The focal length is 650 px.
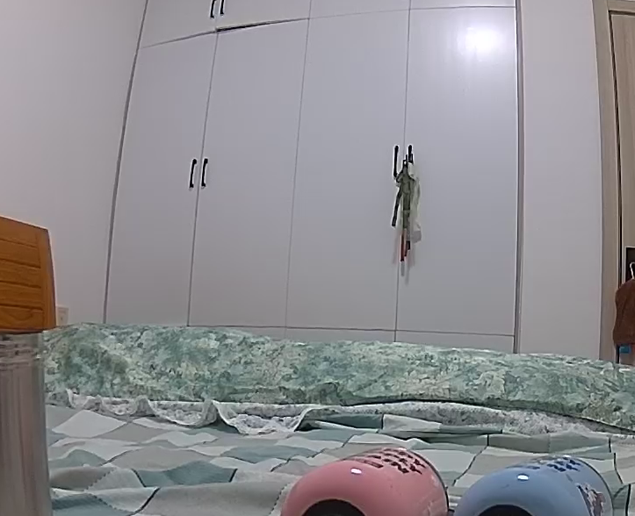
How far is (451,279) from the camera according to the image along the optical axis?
2340 mm

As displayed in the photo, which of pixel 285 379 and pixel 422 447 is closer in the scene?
pixel 422 447

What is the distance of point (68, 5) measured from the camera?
8.286 ft

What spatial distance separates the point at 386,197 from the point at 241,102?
0.787m

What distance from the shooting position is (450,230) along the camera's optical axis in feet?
7.797

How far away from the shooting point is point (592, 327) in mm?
2151

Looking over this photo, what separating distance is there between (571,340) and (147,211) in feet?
5.988

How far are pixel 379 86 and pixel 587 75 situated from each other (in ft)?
2.661

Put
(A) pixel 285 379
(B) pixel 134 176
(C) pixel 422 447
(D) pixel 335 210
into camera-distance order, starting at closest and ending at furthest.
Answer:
(C) pixel 422 447 → (A) pixel 285 379 → (D) pixel 335 210 → (B) pixel 134 176

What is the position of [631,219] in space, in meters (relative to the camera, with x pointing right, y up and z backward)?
(1.118, 0.181, -2.174)

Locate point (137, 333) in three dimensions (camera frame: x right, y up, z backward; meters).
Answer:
(-0.436, -0.167, -1.533)

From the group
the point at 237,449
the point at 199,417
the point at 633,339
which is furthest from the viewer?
the point at 633,339

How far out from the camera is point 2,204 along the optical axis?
2.226 metres

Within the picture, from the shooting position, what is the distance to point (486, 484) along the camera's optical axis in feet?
1.104

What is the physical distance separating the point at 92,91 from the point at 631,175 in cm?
222.9

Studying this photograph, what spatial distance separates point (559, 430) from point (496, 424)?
10.6 cm

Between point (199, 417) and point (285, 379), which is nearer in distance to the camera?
point (199, 417)

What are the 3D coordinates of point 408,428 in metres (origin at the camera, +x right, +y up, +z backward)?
(0.148, -0.276, -1.029)

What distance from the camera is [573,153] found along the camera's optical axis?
7.499ft

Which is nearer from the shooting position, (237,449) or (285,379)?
(237,449)

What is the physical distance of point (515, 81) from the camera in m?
2.403

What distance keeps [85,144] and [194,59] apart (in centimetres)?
62.2

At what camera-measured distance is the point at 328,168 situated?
2.573 meters
